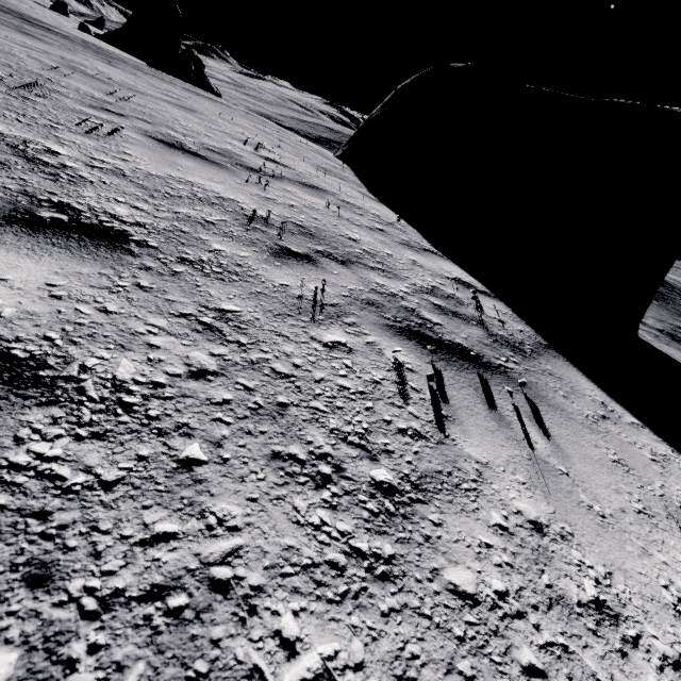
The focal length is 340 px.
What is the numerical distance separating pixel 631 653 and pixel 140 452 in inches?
60.0

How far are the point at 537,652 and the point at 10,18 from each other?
17.3 meters

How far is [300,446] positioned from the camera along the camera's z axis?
3.82 feet

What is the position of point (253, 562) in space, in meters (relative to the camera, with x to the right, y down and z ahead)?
(-0.21, 0.53, 0.82)

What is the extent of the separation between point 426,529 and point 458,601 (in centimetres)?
20

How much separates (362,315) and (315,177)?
489cm

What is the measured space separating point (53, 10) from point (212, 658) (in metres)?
60.4

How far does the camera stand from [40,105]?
3.52 m

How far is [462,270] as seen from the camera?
4.59m

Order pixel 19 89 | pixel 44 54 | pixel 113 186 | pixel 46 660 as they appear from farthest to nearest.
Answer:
pixel 44 54
pixel 19 89
pixel 113 186
pixel 46 660

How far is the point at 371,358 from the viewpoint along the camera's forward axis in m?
1.86

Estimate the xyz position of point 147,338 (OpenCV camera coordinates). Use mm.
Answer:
(-746, -6, 1315)

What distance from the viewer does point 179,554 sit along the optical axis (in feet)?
2.54

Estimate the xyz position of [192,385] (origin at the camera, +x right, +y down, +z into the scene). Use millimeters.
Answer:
(-525, 160, 1205)

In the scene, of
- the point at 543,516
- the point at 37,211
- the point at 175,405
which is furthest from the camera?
the point at 37,211

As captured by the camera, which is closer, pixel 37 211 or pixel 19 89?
pixel 37 211

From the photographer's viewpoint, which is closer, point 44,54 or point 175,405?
point 175,405

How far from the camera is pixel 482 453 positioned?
1521 millimetres

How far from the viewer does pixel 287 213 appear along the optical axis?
11.5 ft

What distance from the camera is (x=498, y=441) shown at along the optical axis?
1.65 m

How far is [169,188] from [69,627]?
292 cm

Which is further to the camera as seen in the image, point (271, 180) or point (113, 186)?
point (271, 180)

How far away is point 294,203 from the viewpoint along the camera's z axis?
13.0ft
